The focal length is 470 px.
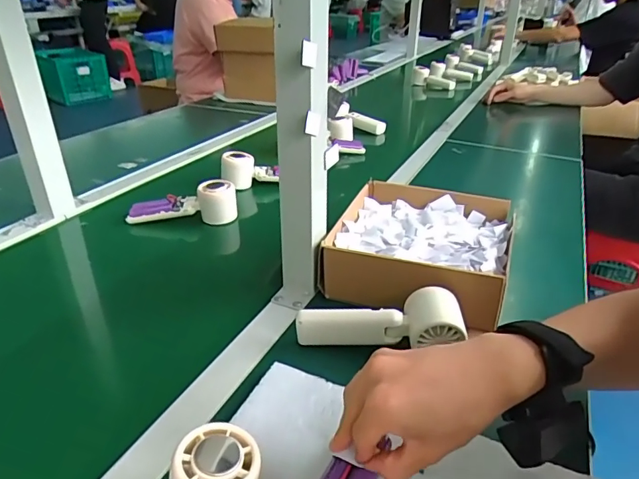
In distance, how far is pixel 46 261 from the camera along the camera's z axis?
733 millimetres

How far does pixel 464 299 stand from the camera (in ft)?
1.62

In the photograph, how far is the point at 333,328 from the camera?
0.47m

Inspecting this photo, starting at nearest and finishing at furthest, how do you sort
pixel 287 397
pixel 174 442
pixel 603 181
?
pixel 174 442
pixel 287 397
pixel 603 181

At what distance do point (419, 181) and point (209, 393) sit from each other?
0.73 metres

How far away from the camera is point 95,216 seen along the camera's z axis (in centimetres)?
74.2

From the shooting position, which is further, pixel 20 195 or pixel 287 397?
pixel 20 195

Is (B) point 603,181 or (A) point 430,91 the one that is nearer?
(B) point 603,181

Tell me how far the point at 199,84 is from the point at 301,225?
4.532ft

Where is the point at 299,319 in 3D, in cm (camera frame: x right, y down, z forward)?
(-2.0, 8.0, 47.2)

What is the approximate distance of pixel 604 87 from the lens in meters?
1.42

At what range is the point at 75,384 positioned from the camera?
72.3 centimetres

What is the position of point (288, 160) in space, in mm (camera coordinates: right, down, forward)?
(-32, -82, 489)

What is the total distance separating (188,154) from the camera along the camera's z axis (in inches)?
40.19

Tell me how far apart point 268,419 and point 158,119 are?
1087 mm

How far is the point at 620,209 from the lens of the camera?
1.23 meters

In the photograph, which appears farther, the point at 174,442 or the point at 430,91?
the point at 430,91

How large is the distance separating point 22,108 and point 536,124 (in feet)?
4.39

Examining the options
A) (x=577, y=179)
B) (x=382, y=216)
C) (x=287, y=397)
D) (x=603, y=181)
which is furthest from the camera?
(x=603, y=181)

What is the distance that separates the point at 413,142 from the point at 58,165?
6.213 feet

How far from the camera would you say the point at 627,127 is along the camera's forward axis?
145.9cm

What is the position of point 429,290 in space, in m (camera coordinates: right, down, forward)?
(0.113, 0.052, 0.481)

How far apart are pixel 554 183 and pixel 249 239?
668mm
